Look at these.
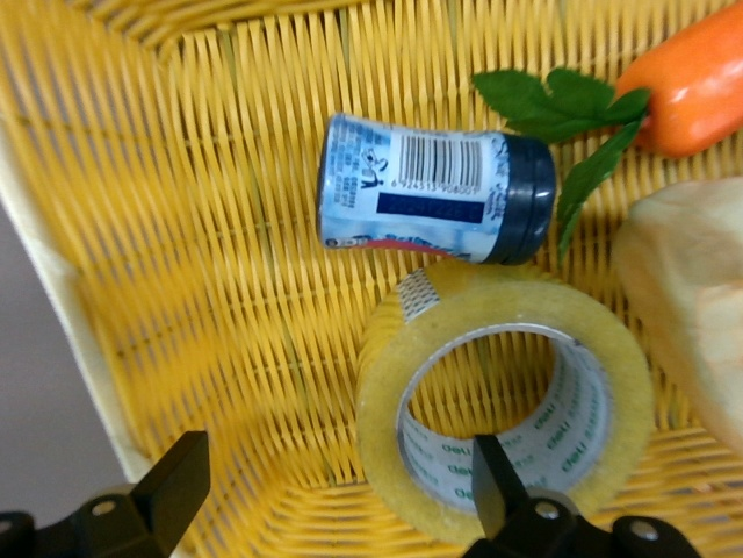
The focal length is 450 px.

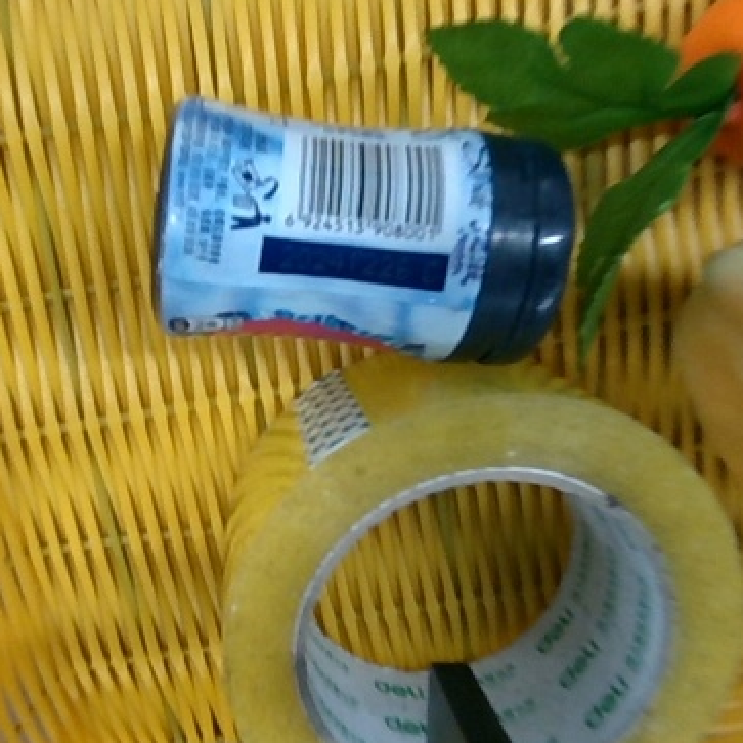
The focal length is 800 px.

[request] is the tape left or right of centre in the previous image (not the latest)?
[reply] right
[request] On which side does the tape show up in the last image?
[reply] right
